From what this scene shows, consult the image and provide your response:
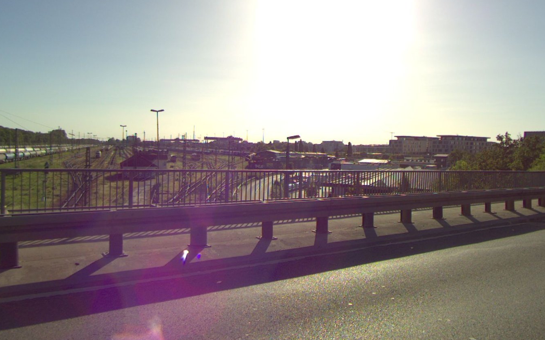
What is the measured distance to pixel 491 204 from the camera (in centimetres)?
1317

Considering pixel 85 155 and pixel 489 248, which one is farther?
pixel 85 155

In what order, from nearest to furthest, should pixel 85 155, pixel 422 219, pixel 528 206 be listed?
pixel 422 219 < pixel 528 206 < pixel 85 155

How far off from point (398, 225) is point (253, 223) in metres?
3.14

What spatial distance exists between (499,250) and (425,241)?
45.8 inches

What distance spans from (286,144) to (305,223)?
53.8 ft

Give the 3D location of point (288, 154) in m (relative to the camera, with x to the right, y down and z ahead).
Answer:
(0.91, -0.91, 24.35)

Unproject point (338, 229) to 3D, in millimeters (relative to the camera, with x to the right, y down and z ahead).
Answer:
(1242, 1112, 7883)

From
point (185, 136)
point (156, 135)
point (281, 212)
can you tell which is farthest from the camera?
point (185, 136)

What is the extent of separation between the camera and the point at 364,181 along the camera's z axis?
13.0 m

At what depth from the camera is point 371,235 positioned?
777 cm

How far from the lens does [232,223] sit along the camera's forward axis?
7883 millimetres

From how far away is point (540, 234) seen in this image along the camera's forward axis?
8.83 m

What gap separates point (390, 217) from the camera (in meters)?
9.62

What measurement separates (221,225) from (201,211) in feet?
5.36

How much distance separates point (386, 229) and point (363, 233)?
0.72 meters

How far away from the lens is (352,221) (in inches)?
348

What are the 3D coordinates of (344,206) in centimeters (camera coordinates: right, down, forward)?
(137, 67, 787)

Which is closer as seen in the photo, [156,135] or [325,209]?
[325,209]

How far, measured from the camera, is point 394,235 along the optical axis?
7966mm

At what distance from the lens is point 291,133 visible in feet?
79.9

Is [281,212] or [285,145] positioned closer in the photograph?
[281,212]

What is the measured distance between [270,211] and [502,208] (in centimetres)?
882
